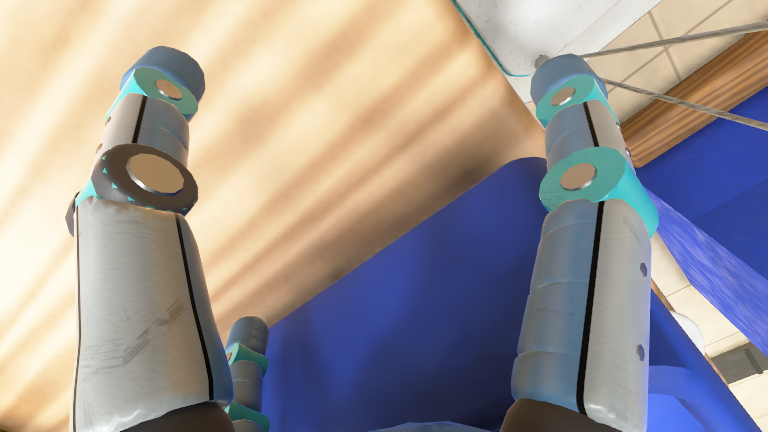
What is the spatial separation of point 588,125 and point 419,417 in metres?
0.07

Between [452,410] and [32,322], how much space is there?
0.27m

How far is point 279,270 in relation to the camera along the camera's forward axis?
200 mm

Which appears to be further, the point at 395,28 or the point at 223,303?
the point at 223,303

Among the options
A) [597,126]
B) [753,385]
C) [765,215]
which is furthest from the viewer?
[753,385]

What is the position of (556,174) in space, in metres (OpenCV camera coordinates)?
(0.032, -0.008, 0.066)

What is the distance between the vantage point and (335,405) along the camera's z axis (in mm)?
107

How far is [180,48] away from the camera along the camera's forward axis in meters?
0.14

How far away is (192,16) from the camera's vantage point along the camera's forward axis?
12.9 centimetres

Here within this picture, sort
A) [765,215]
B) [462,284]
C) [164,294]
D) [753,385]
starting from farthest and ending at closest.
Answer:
[753,385] > [765,215] > [462,284] > [164,294]

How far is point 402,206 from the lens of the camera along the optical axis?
0.585ft

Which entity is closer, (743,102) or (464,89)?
(464,89)

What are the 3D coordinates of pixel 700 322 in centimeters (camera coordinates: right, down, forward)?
(129.2, 43.5, 144.1)

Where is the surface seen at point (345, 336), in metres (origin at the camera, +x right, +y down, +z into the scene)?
(-0.014, 0.043, 0.126)

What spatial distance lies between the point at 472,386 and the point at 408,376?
2.1 cm

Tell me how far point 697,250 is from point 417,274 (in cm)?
109.9

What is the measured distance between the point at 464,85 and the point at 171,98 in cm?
11.0

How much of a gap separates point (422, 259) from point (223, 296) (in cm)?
14.4

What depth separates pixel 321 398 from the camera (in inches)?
4.51

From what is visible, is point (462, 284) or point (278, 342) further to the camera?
point (278, 342)

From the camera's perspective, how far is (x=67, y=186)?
16.6 centimetres

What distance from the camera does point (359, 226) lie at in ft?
0.60

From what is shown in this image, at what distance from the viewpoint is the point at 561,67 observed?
88mm
